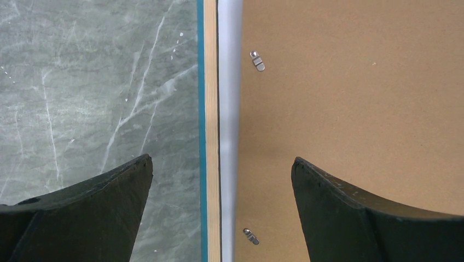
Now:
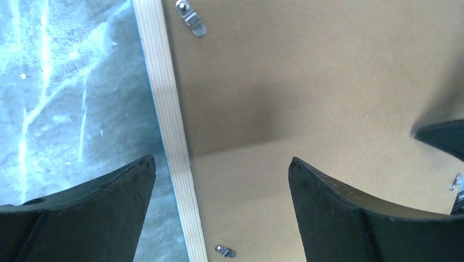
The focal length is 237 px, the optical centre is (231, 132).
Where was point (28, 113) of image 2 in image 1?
[121, 120]
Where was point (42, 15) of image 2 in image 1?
[145, 71]
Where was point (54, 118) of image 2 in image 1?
[134, 125]
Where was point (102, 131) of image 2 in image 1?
[157, 138]
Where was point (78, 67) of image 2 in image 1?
[154, 99]
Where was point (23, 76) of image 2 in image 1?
[126, 99]
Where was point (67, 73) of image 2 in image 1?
[148, 101]
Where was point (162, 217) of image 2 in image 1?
[180, 210]
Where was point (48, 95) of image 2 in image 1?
[135, 111]
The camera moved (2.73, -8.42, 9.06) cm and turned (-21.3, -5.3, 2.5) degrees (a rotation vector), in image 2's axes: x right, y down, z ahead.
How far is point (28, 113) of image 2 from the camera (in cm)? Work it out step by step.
Same point in image 1: (121, 120)
Lens distortion: small
With the camera's turn undone = (121, 120) rotated by (21.3, 5.3, -2.5) degrees = (136, 33)
Parallax in x = 136 − 28 = 108 px
Pixels from centre = 136 − 231 = -95 px
Depth = (focal length × move right − pixels from centre × move ahead) / parallax = (237 × 2.73 − (-95) × 9.06) / 108 = (647.01 − (-860.7)) / 108 = 1507.71 / 108 = 14.0 cm
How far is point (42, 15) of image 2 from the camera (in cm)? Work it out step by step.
Same point in image 1: (145, 71)
Lens distortion: small
With the camera's turn undone = (145, 71) rotated by (21.3, 5.3, -2.5) degrees = (151, -30)
Parallax in x = 151 − 42 = 109 px
Pixels from centre = 151 − 231 = -80 px
Depth = (focal length × move right − pixels from centre × move ahead) / parallax = (237 × 2.73 − (-80) × 9.06) / 109 = (647.01 − (-724.8)) / 109 = 1371.81 / 109 = 12.6 cm
